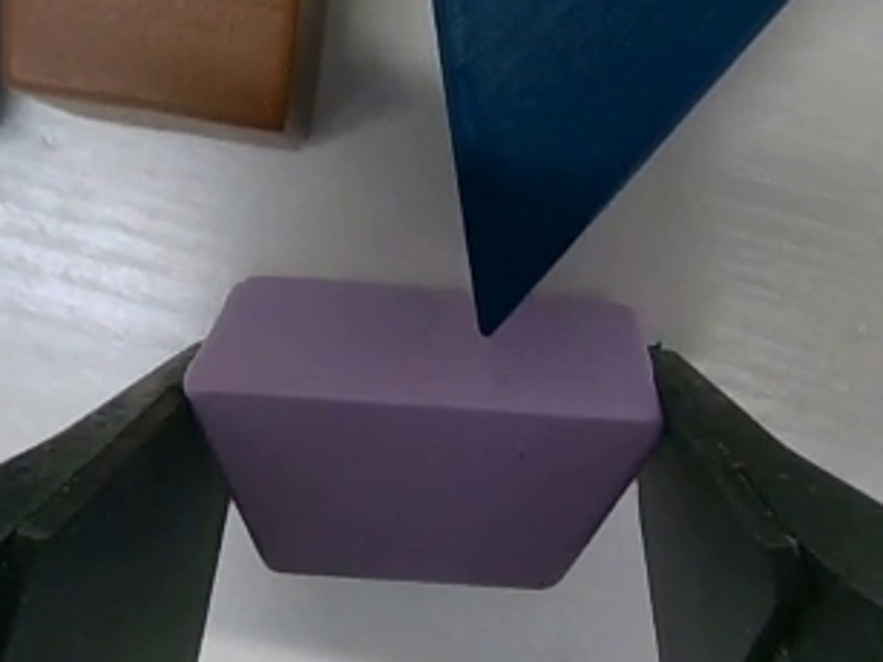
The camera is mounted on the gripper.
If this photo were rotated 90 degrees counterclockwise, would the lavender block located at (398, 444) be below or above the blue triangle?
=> below
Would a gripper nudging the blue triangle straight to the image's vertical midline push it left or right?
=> left
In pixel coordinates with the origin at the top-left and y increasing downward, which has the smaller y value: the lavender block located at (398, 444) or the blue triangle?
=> the blue triangle
